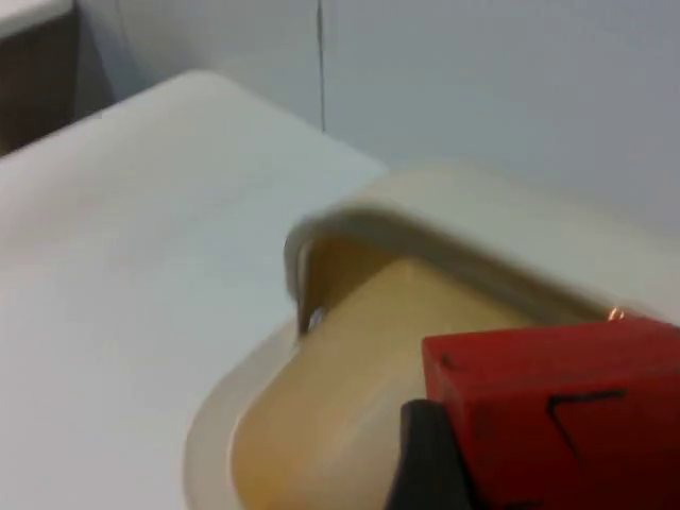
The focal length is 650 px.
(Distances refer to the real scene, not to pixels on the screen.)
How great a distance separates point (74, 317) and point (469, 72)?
398mm

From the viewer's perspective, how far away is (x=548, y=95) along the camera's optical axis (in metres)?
0.520

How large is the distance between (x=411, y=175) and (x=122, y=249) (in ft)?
0.976

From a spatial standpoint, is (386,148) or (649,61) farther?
(386,148)

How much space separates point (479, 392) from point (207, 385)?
435 millimetres

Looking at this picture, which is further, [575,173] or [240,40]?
[240,40]

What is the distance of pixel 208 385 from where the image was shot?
50.8cm

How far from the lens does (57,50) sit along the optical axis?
999mm

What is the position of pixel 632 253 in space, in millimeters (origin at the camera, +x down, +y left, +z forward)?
(-17, -245, 545)

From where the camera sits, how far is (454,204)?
0.652 metres

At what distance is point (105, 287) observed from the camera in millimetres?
583

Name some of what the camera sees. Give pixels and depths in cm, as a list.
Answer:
- red block (563,409): 9.4 cm

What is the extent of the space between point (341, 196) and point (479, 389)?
0.593 m

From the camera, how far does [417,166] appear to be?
0.668 metres

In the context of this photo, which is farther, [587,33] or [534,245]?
[534,245]

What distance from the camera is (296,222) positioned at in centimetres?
64.0

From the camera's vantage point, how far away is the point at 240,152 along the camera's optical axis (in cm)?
73.6

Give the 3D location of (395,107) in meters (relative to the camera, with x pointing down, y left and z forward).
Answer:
(-0.165, -0.056, 0.644)
